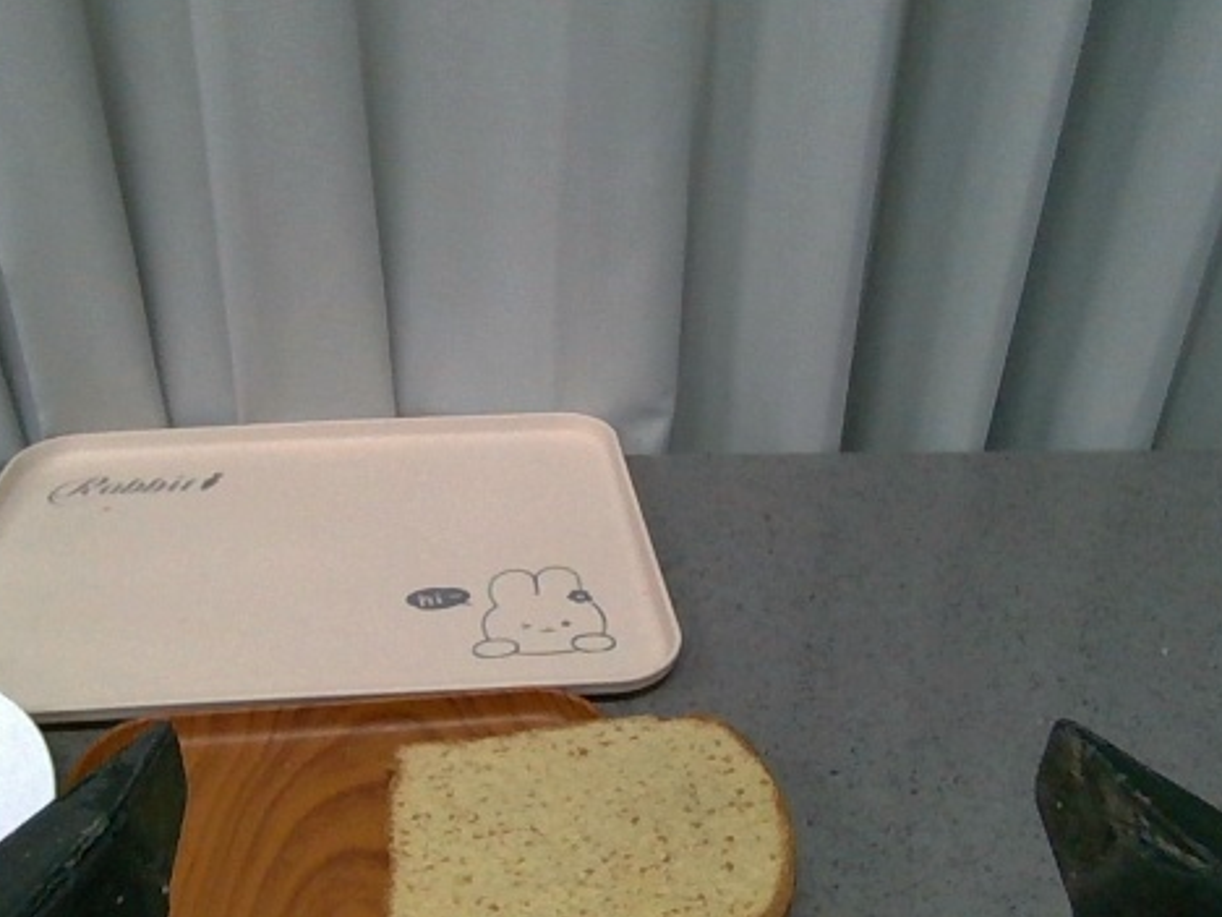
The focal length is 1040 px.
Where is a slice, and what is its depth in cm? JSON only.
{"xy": [588, 866], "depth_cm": 35.4}
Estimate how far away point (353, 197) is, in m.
0.589
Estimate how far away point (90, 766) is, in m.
0.427
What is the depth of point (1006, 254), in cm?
60.6
